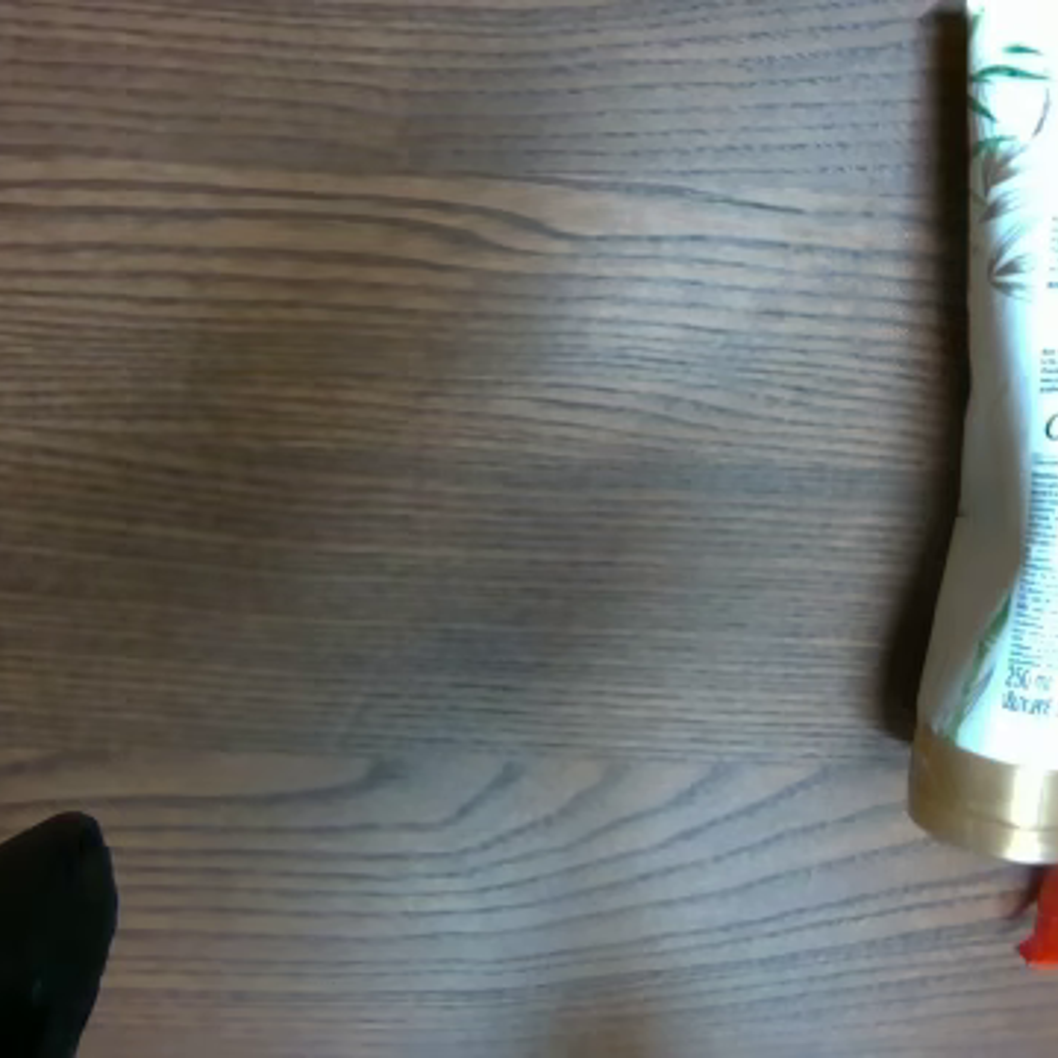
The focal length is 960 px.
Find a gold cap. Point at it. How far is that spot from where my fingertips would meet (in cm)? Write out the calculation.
Where the fingertips would meet: at (591, 869), depth ≈ 9.5 cm
Gold cap: at (1012, 809), depth ≈ 23.4 cm
Ahead = object depth - fingertip depth = 23.4 - 9.5 = 13.9 cm
Right of the fingertips ≈ 10.2 cm
Down from the fingertips ≈ 3.5 cm
Distance = √(ahead² + right² + down²) = √(13.9² + 10.2² + 3.5²) = 17.6 cm
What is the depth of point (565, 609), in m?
0.273
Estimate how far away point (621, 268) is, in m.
0.251
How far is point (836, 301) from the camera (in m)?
0.256
